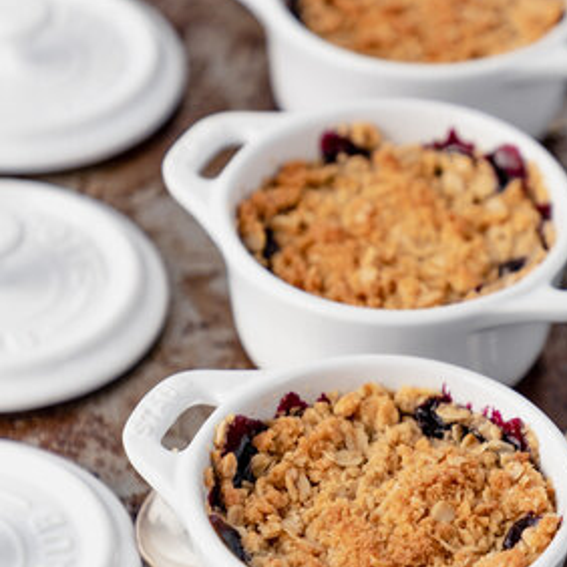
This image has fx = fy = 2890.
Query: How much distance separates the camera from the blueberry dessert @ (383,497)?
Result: around 77.1 centimetres
